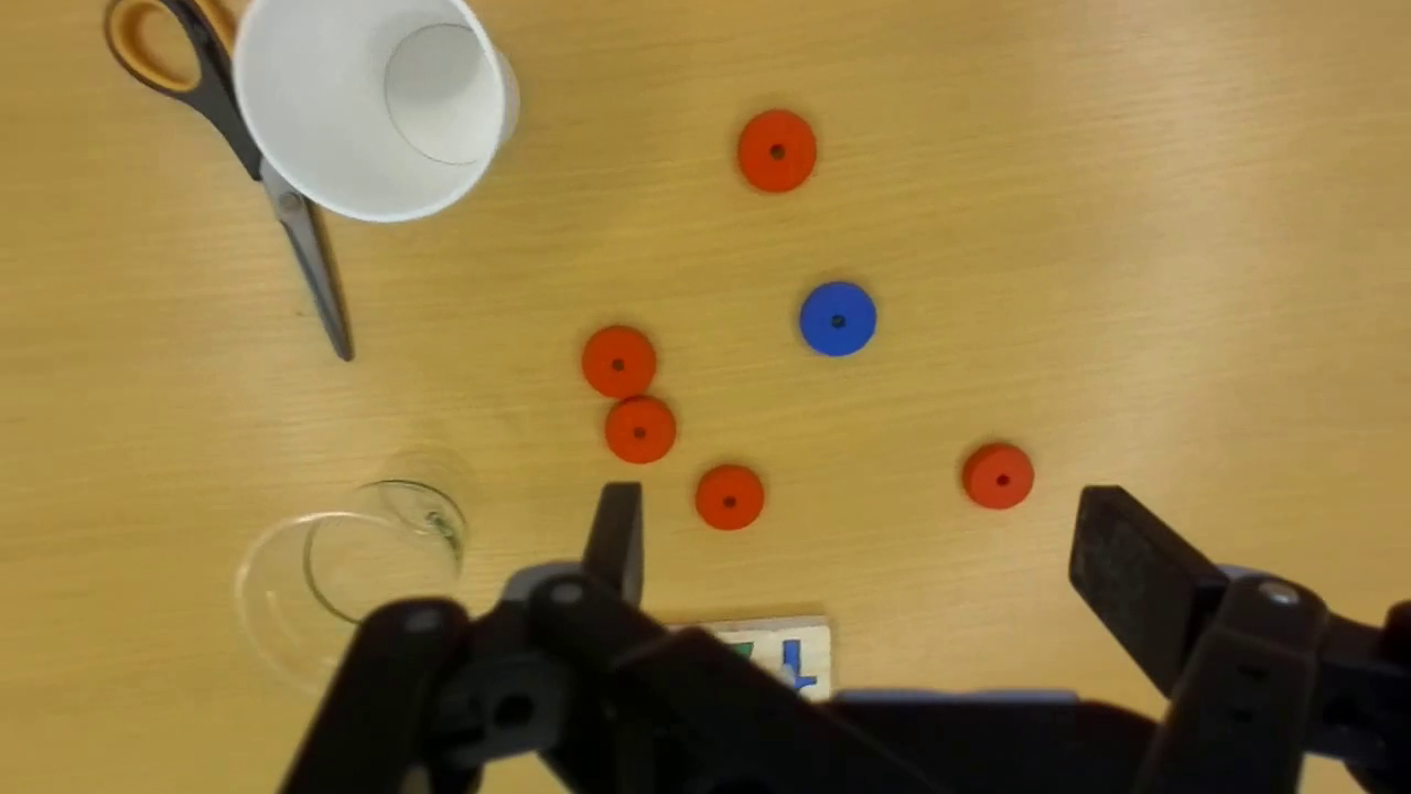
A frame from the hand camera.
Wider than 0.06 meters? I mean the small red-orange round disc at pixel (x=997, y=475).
no

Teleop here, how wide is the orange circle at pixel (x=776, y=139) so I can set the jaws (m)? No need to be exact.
approximately 0.04 meters

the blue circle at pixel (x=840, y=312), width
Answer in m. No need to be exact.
approximately 0.04 meters

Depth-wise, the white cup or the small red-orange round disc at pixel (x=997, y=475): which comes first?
the white cup

